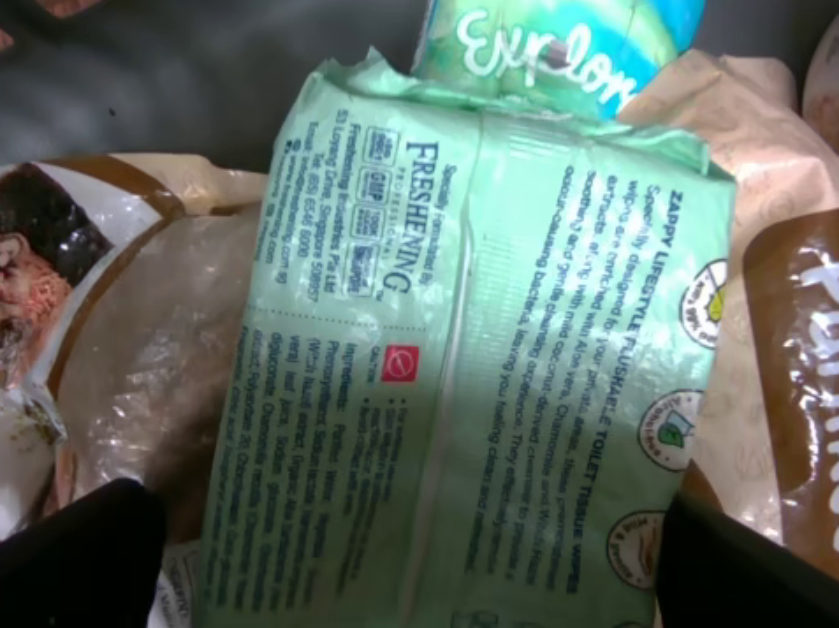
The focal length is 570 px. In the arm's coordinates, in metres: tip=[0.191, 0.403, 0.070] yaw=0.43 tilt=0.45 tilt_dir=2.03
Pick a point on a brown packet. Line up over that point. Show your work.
Brown packet: pixel (825, 463)
Spot straight below the gripper: (394, 515)
Error right in the picture ≈ 0.077 m
Error up in the picture ≈ 0.009 m
Picture right, in the arm's axes = (cos(yaw), sin(yaw)) = (cos(0.43), sin(0.43)) = (0.909, 0.417)
Picture up, in the arm's axes = (-sin(yaw), cos(yaw)) = (-0.417, 0.909)
Move = error right × picture right + error up × picture up = 0.077 × (0.909, 0.417) + 0.009 × (-0.417, 0.909) = (0.066, 0.040) m
Goal = tip + move = (0.191, 0.403) + (0.066, 0.040) = (0.257, 0.443) m
Distance to move = √(0.066² + 0.040²) = 0.077 m
Lined up already (within 0.02 m)? 0.077 ≥ 0.02, so no
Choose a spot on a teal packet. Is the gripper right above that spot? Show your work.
Teal packet: pixel (474, 361)
Spot straight below the gripper: (394, 515)
Error right in the picture ≈ 0.011 m
Error up in the picture ≈ 0.028 m
Picture right, in the arm's axes = (cos(yaw), sin(yaw)) = (cos(0.43), sin(0.43)) = (0.909, 0.417)
Picture up, in the arm's axes = (-sin(yaw), cos(yaw)) = (-0.417, 0.909)
Move = error right × picture right + error up × picture up = 0.011 × (0.909, 0.417) + 0.028 × (-0.417, 0.909) = (-0.002, 0.030) m
Goal = tip + move = (0.191, 0.403) + (-0.002, 0.030) = (0.189, 0.433) m
Distance to move = √((-0.002)² + 0.030²) = 0.030 m
Lined up (within 0.02 m)? 0.030 ≥ 0.02, so no
